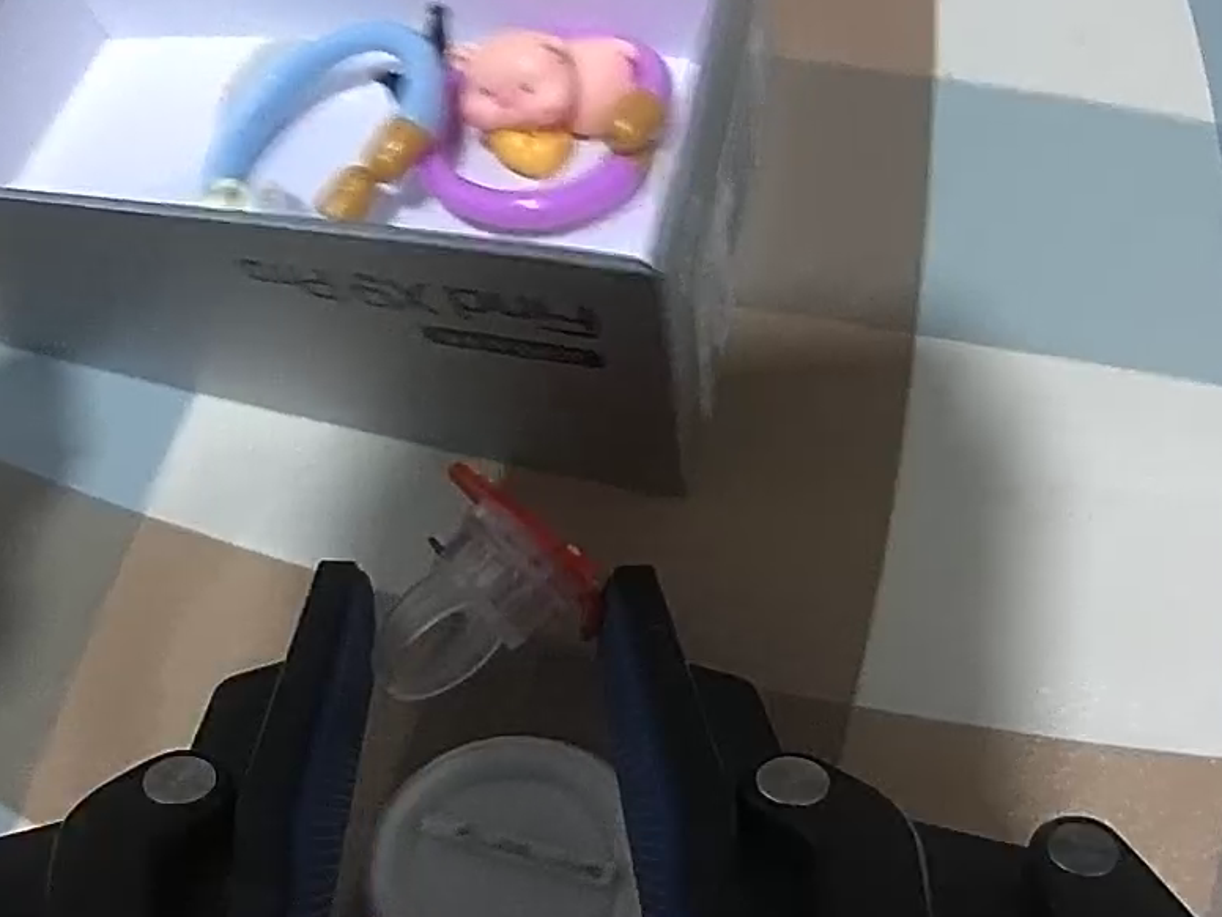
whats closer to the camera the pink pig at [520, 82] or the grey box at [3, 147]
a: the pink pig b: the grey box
a
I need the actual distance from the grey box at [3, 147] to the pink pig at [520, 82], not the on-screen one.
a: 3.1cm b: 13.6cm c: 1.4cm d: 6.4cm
b
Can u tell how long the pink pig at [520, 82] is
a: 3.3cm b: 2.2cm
a
